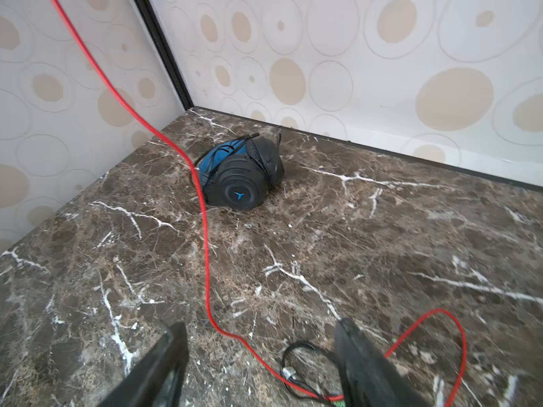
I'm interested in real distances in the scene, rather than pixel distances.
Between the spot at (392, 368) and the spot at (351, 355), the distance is 1.4 centimetres.
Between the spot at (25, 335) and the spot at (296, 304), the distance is 46.9 centimetres.
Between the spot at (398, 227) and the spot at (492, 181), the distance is 18.4 centimetres.
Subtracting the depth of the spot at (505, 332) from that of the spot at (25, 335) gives 10.1 centimetres.
